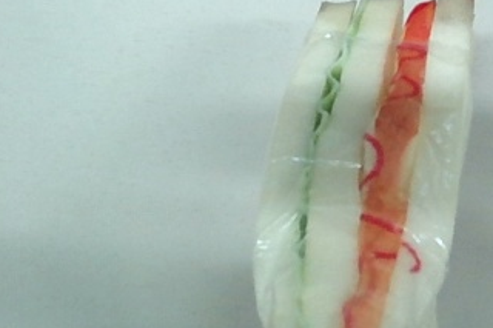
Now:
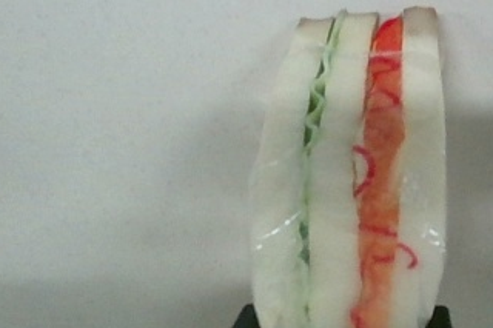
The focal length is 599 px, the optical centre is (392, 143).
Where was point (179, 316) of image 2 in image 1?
[232, 288]
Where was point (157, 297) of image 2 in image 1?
[216, 272]
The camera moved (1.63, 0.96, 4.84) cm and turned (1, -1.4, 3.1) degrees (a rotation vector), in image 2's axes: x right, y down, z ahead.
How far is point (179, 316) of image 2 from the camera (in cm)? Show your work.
In image 1: (232, 288)
Lens distortion: small
With the camera's turn undone = (232, 288) rotated by (-1, 1.4, -3.1) degrees = (255, 306)
Parallax in x = 255 − 179 = 76 px
Pixels from centre = 255 − 392 = -137 px
Depth = (focal length × move right − pixels from centre × move ahead) ÷ parallax = (599 × 1.63 − (-137) × 4.84) ÷ 76 = (976.37 − (-663.08)) ÷ 76 = 1639.45 ÷ 76 = 21.6 cm
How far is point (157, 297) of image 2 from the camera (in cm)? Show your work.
In image 1: (216, 272)
Lens distortion: small
With the camera's turn undone = (216, 272) rotated by (-1, 1.4, -3.1) degrees = (239, 291)
Parallax in x = 239 − 157 = 82 px
Pixels from centre = 239 − 392 = -153 px
Depth = (focal length × move right − pixels from centre × move ahead) ÷ parallax = (599 × 1.63 − (-153) × 4.84) ÷ 82 = (976.37 − (-740.52)) ÷ 82 = 1716.89 ÷ 82 = 20.9 cm
